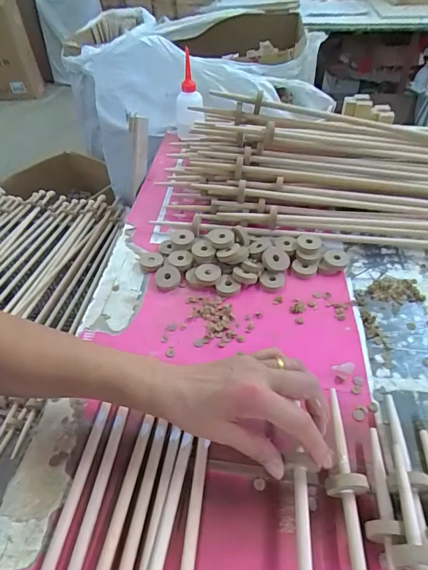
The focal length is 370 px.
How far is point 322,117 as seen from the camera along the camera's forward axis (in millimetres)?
573

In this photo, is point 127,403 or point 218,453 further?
point 218,453

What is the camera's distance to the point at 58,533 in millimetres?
315

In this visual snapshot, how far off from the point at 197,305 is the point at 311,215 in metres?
0.23

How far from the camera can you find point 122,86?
0.89 m

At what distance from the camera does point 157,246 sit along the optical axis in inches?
22.38

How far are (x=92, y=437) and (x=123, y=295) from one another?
0.20 m

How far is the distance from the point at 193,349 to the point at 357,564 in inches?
9.89

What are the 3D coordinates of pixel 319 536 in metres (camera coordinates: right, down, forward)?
(0.088, 0.211, 0.310)

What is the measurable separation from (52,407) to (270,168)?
1.469 feet

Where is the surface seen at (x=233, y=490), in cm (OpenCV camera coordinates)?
(1.8, 18.7, 33.7)

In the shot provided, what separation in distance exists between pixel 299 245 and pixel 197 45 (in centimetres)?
92.4

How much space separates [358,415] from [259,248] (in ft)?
0.82

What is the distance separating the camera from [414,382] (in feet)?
1.34

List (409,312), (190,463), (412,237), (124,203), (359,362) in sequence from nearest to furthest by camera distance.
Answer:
(190,463), (359,362), (409,312), (412,237), (124,203)

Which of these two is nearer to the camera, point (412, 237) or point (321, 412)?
point (321, 412)

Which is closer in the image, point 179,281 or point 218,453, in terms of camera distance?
point 218,453

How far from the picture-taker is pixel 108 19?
5.325ft

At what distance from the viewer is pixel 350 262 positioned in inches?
21.16

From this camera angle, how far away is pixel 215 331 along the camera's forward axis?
0.46 m

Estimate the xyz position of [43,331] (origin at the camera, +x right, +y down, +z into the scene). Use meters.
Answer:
(-0.159, 0.043, 0.344)

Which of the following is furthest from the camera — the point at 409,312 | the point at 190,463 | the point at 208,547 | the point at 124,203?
the point at 124,203

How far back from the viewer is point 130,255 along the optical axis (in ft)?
1.83
